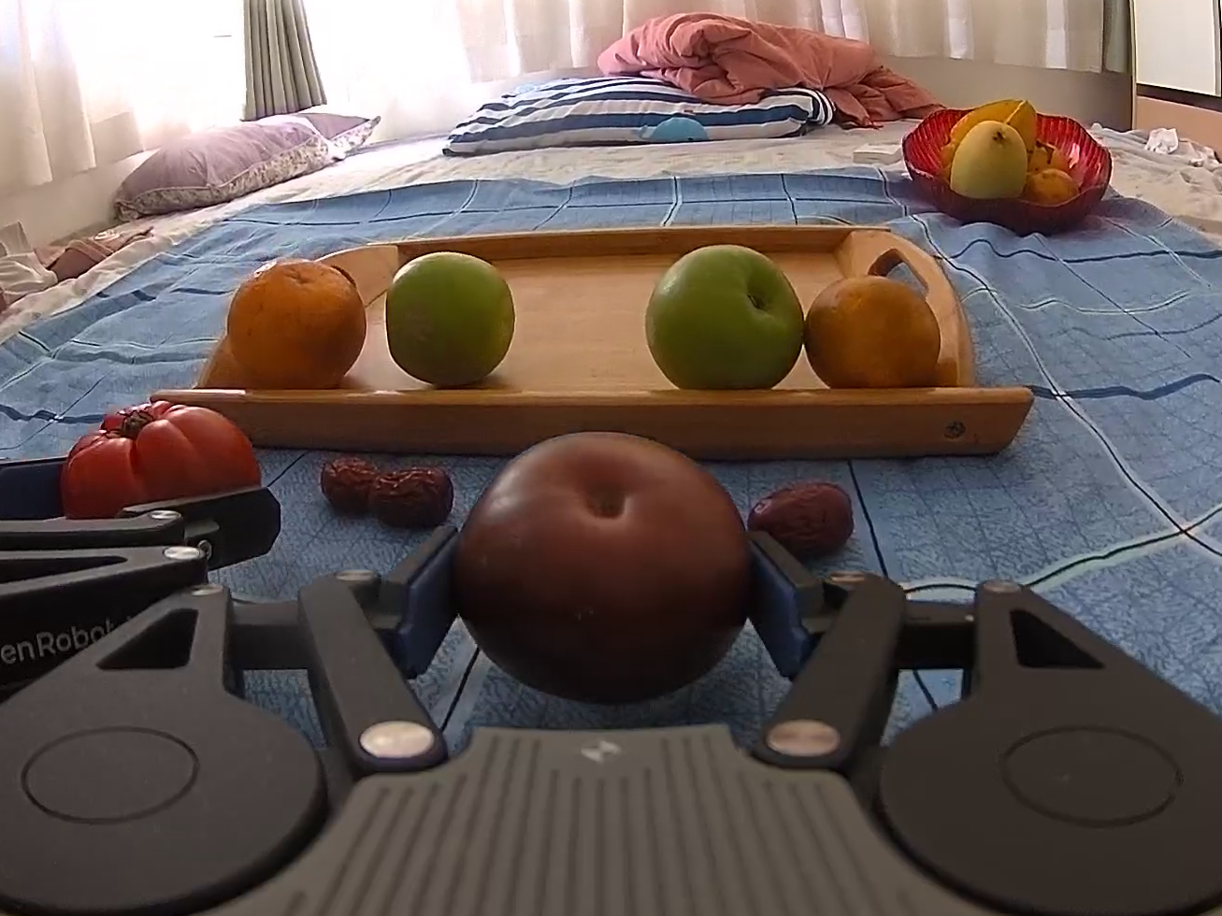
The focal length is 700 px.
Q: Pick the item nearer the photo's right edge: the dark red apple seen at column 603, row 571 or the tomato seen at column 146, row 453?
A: the dark red apple
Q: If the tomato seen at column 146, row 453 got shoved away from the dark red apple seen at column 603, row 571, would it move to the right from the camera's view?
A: no
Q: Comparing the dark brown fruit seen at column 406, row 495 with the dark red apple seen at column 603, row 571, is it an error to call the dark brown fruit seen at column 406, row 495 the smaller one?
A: no
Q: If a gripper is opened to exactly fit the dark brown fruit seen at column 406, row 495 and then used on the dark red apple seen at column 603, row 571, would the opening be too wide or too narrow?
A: too narrow
